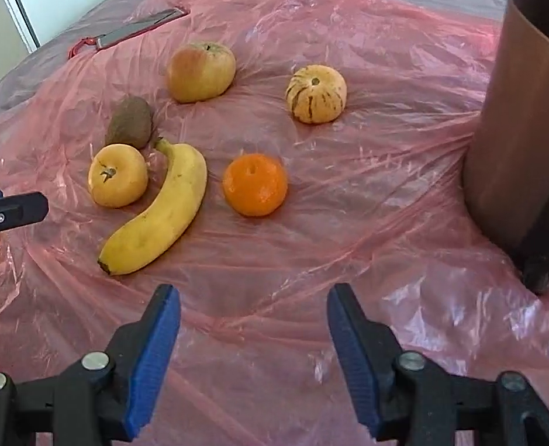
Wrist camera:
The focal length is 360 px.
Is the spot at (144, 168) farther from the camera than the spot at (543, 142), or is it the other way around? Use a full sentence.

Seen from the camera, of the spot at (144, 168) and the spot at (543, 142) the further one is the spot at (144, 168).

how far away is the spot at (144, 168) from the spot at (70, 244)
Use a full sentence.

A string stretched from the spot at (70, 244) to the spot at (144, 168) would measure 8.6 cm.

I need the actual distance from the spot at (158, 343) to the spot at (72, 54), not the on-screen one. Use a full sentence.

The distance of the spot at (158, 343) from the spot at (72, 54) is about 58.9 cm.

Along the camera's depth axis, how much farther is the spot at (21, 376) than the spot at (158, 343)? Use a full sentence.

Relative to the spot at (158, 343), the spot at (21, 376) is further back by 8.9 cm.

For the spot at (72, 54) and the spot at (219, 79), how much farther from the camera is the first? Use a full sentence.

Relative to the camera, the spot at (72, 54) is deeper than the spot at (219, 79) by 15.1 cm.

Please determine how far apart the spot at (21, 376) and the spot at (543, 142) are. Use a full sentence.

A straight line from the spot at (21, 376) to the spot at (543, 142) would be 34.3 cm long.

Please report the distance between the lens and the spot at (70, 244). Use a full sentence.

The spot at (70, 244) has a depth from the camera of 24.6 cm.

